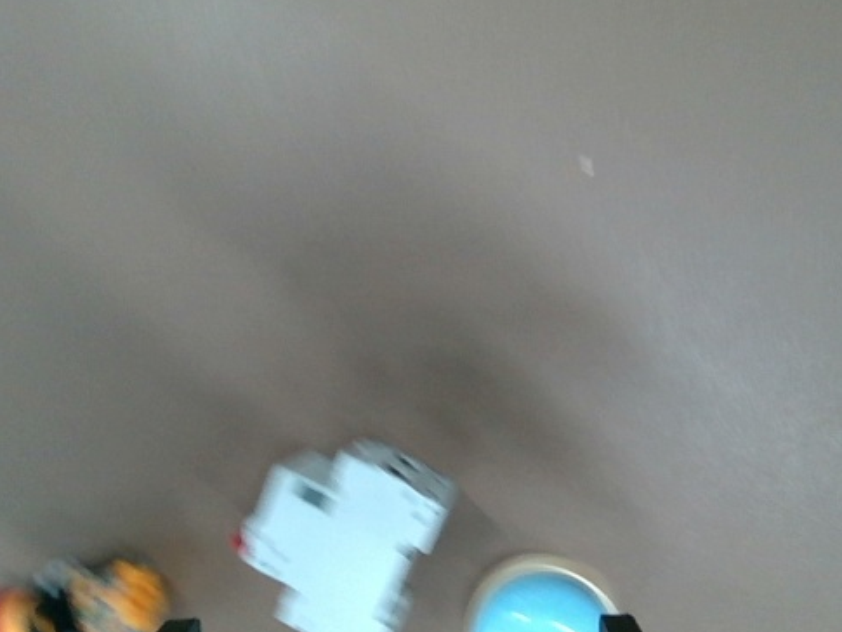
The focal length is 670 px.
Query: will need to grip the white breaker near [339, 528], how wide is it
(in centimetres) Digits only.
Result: 6.5
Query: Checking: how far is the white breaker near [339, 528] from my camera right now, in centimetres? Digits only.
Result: 26.4
